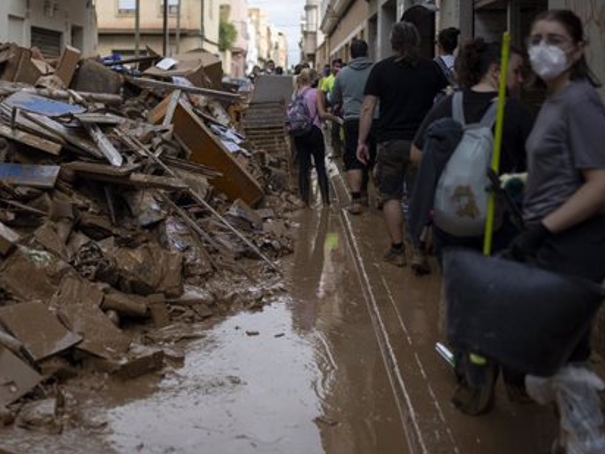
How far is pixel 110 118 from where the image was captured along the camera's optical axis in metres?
8.07

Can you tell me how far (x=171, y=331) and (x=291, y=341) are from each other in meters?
0.83

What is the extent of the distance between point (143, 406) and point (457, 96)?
229cm

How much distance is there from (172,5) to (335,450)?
153 feet

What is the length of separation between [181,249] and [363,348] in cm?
228

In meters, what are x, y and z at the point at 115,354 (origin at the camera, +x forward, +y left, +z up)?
(4.89, 1.09, -0.74)

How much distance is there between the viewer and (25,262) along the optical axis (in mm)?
5552

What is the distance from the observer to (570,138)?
311 cm

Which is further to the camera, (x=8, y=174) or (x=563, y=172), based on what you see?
(x=8, y=174)

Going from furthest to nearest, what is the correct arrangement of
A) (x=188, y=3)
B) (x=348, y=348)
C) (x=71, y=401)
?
(x=188, y=3) > (x=348, y=348) > (x=71, y=401)

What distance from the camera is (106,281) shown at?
5.98 meters

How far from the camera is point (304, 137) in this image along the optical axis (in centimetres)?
1096

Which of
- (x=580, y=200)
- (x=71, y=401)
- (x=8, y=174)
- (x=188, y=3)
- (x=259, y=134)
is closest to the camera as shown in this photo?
(x=580, y=200)

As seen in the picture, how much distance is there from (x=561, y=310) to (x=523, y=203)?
0.65m

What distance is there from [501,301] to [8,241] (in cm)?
371

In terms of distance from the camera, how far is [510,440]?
4.00 m

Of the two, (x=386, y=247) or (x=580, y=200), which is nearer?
(x=580, y=200)

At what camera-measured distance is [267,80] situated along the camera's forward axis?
14303mm

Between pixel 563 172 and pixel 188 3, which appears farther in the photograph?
pixel 188 3

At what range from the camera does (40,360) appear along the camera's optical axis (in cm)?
459

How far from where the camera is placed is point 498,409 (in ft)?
14.3

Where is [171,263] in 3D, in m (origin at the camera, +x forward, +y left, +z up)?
(6.33, 0.99, -0.28)

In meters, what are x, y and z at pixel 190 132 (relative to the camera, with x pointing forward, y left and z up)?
(9.68, 1.30, 1.09)
